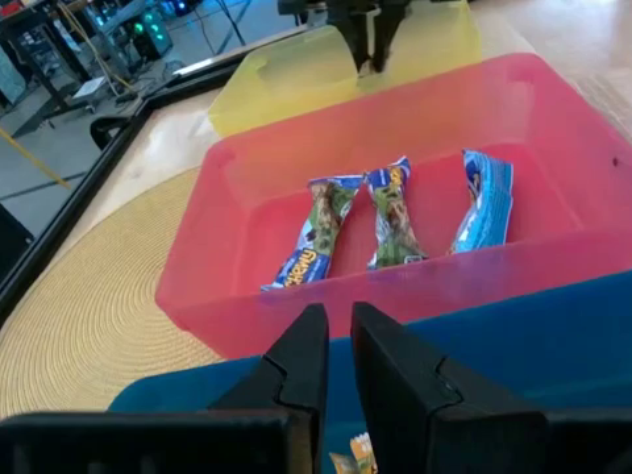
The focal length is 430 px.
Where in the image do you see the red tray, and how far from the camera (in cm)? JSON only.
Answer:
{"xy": [556, 98], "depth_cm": 27.2}

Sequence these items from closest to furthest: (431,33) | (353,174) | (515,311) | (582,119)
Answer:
(515,311) < (582,119) < (353,174) < (431,33)

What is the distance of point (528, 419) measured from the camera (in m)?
0.039

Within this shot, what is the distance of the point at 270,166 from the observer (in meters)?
0.363

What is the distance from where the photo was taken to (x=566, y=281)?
202mm

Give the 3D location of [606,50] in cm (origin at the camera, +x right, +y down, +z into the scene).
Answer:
(25.4, -16.4, 38.5)

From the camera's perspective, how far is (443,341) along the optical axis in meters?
0.180

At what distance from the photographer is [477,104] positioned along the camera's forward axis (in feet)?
1.070

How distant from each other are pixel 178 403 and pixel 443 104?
0.901ft

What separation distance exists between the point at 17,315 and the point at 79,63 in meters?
4.518

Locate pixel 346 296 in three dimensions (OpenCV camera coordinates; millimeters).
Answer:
(15, 29, 210)

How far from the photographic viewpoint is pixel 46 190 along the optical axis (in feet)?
9.949

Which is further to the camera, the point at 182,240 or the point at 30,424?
the point at 182,240

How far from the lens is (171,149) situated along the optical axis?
1.852 feet

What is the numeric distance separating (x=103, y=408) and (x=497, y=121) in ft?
1.148

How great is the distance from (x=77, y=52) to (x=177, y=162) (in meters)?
4.452

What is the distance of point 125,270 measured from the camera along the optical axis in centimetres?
38.8

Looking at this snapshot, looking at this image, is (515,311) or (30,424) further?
(515,311)
